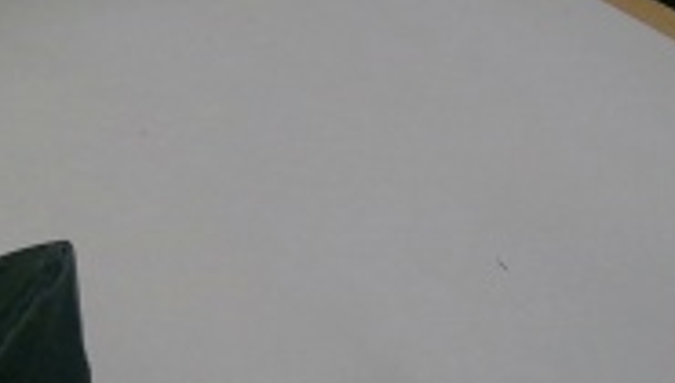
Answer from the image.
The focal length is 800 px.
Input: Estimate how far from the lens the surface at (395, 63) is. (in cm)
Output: The distance between the lens and the surface at (395, 63) is 33.3 cm.
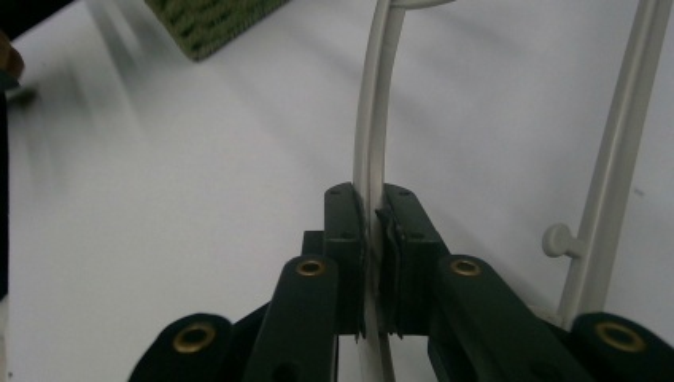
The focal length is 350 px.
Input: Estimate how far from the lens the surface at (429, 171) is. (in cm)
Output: The distance between the lens and the surface at (429, 171) is 15.9 cm.
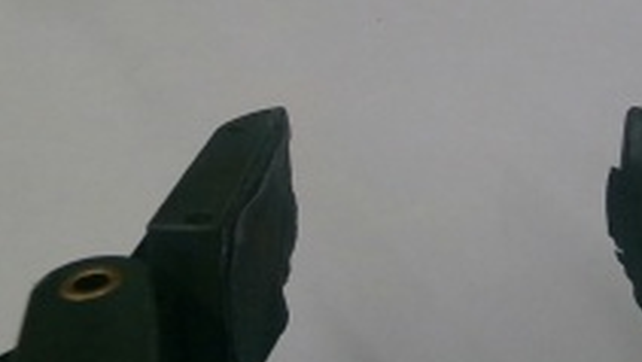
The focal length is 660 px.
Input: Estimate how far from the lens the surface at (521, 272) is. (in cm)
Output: The distance between the lens and the surface at (521, 272) is 17.1 cm.
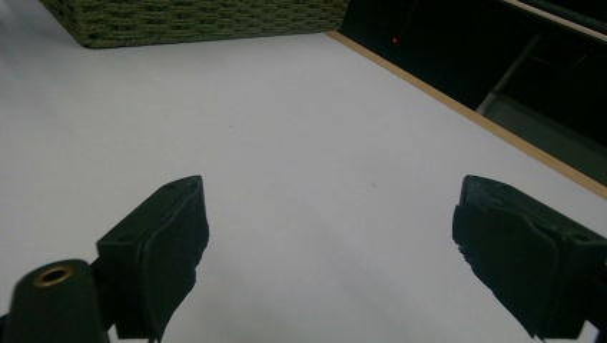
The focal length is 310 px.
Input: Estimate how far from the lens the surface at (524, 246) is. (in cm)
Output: The distance between the lens and the surface at (524, 246) is 7.0 cm.
